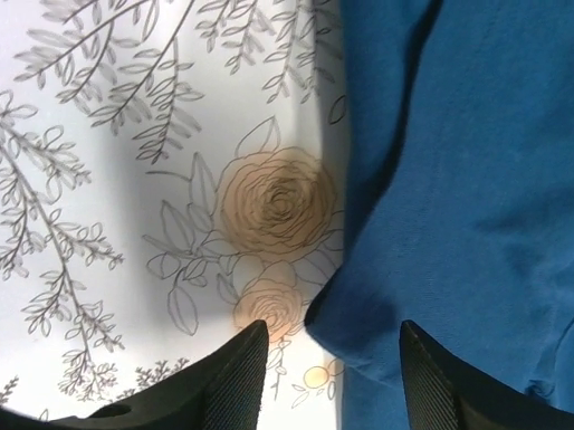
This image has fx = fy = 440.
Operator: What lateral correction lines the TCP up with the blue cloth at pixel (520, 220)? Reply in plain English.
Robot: The lateral move that lines the hand up with the blue cloth at pixel (520, 220) is 7.0 cm to the right.
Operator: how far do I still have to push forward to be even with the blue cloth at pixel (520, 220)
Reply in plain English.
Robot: Counting only the direction the gripper points, the blue cloth at pixel (520, 220) is ahead of the jaw tips by 4.0 cm.
